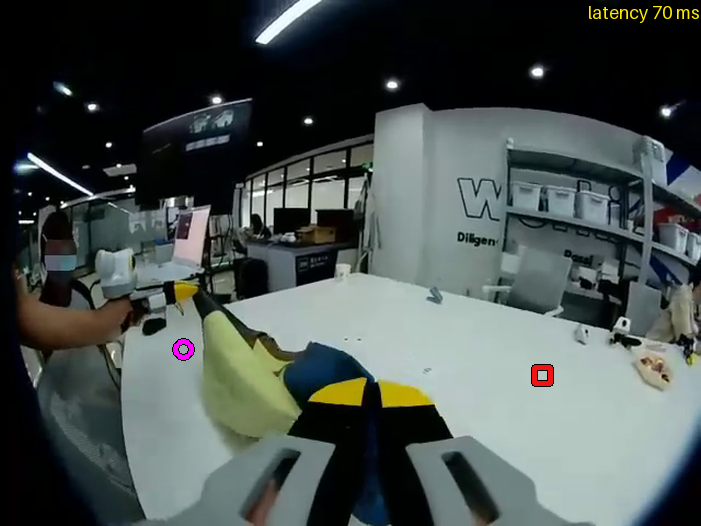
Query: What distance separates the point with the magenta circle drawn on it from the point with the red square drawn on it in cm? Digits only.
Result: 90.7
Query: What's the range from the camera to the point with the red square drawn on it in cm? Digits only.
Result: 39.7
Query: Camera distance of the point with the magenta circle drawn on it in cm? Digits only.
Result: 44.5
